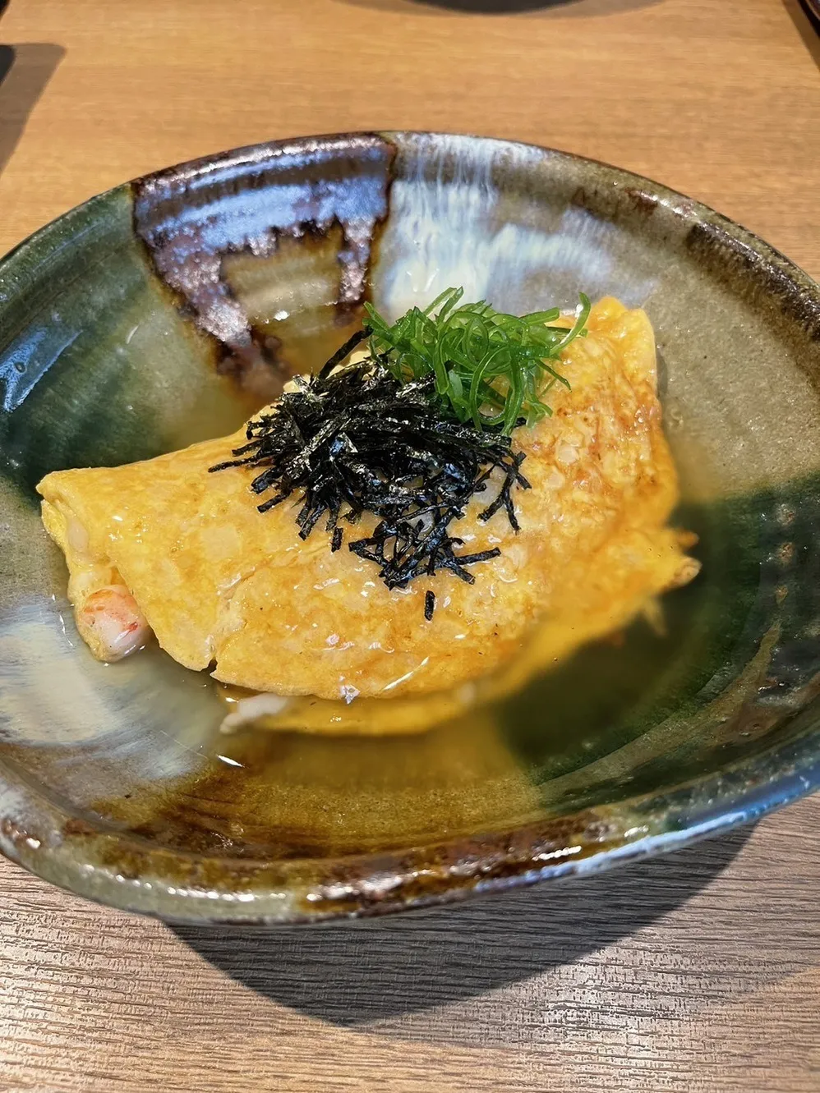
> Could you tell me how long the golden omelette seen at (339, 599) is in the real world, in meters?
That's around 0.144 meters.
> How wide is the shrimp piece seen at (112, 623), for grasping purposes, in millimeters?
Approximately 16 millimeters.
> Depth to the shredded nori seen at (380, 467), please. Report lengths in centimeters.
That's 24.2 centimeters.
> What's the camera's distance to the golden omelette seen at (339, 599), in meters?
That's 0.241 meters.
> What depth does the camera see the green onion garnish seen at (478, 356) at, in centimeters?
25.0 centimeters.
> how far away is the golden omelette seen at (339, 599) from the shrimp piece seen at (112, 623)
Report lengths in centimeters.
That's roughly 5.2 centimeters.
